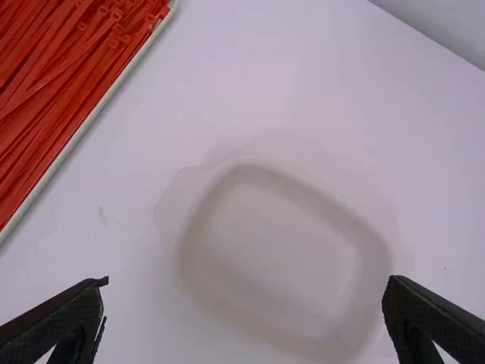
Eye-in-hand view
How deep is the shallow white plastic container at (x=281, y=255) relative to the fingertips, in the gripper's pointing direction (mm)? roughly 158 millimetres
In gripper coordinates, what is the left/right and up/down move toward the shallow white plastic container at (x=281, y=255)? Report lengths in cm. right: 3.5 centimetres, then down: 11.2 centimetres
